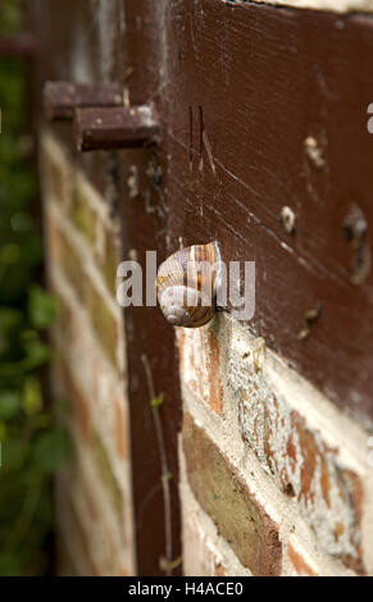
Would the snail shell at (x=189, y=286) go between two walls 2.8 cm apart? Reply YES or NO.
NO
